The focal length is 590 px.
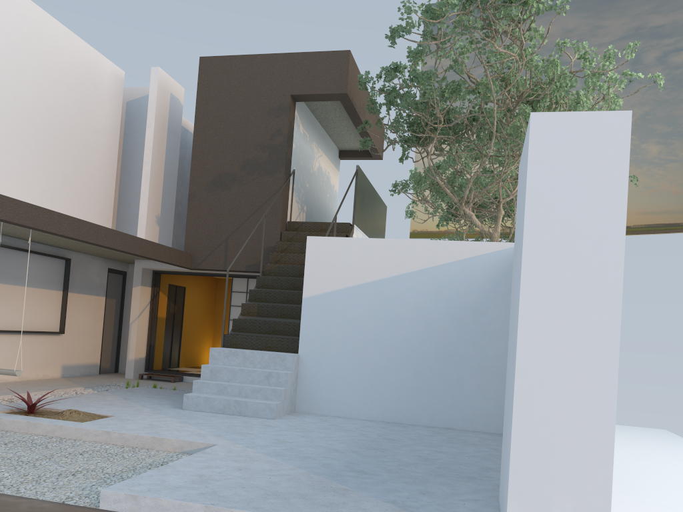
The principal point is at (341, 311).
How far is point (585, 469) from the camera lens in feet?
9.53

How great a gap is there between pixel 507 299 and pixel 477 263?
0.56 m

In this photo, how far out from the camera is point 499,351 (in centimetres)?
691

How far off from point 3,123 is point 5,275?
2.22 meters

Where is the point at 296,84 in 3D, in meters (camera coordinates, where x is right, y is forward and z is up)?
(-0.76, 9.97, 3.85)

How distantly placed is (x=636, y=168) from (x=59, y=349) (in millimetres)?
17145

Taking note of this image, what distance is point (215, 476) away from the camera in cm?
401

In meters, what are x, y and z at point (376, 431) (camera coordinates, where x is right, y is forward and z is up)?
(0.38, 6.37, -1.30)

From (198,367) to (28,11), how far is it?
728 cm

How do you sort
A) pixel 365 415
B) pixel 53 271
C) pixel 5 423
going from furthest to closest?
pixel 53 271, pixel 365 415, pixel 5 423

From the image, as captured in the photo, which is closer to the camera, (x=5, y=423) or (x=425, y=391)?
(x=5, y=423)

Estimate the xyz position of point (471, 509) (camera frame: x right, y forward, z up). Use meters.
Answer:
(0.81, 3.66, -1.23)

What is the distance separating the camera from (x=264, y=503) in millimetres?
3462

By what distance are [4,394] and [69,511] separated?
9.94 feet

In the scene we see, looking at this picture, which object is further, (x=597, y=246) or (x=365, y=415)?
(x=365, y=415)

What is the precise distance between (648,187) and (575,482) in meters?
18.0

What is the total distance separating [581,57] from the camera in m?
7.65

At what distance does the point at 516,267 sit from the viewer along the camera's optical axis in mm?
3509

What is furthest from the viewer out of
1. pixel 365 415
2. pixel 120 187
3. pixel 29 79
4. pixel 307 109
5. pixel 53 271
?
pixel 120 187

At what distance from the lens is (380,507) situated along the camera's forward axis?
11.7ft

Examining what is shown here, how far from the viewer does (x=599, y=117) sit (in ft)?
9.77

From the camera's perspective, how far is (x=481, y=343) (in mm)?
6963

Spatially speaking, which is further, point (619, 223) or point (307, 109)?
point (307, 109)
